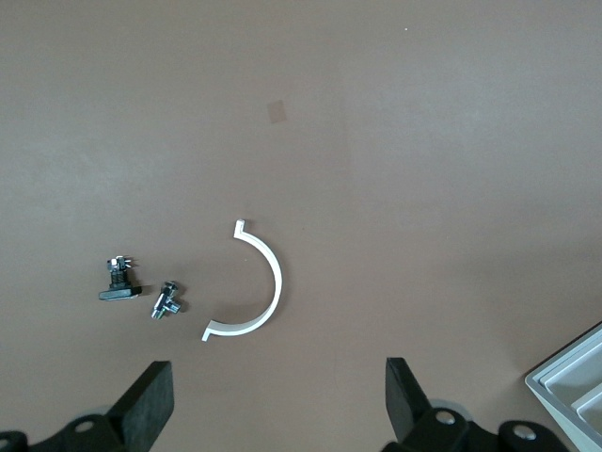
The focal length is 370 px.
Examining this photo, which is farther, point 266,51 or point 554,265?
point 554,265

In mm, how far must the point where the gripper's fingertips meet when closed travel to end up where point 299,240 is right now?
386

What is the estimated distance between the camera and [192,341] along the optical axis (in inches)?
22.48

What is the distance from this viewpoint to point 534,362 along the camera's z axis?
0.566 meters

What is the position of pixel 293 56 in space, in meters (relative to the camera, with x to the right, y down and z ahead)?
(-0.014, -0.245, 0.512)

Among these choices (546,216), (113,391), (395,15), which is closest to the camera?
(395,15)

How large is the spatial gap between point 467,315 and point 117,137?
590 millimetres

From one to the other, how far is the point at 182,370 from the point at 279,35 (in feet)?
1.726

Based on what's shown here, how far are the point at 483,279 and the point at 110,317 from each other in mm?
580

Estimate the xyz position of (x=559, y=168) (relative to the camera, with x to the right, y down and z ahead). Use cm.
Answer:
(37.2, -9.0, 52.6)

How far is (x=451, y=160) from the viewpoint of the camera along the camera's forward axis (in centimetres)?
52.8

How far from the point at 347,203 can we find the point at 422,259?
0.142 m

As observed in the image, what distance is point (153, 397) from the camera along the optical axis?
0.132 meters

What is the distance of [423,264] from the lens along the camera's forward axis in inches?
21.61

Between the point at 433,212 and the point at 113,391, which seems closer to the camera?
the point at 433,212

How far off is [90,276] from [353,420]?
0.472 metres

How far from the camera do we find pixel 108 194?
1.780 feet

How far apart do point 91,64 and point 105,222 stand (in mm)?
228

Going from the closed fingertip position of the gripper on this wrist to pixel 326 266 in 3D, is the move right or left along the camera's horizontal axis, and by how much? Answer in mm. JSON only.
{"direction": "right", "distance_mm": 45}

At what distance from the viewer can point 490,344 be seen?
0.564 meters

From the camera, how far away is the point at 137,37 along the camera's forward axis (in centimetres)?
51.2

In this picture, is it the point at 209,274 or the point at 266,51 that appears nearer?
the point at 266,51

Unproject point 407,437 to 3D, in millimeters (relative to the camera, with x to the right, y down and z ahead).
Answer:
(28, 55, 96)

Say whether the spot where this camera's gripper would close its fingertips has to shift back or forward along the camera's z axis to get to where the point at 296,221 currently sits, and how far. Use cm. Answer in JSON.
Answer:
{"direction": "forward", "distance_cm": 37.9}

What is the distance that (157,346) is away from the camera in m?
0.573

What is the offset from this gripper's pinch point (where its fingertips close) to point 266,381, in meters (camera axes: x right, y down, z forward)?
(-0.049, 0.179, 0.414)

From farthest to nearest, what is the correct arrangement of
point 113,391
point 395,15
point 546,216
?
1. point 113,391
2. point 546,216
3. point 395,15
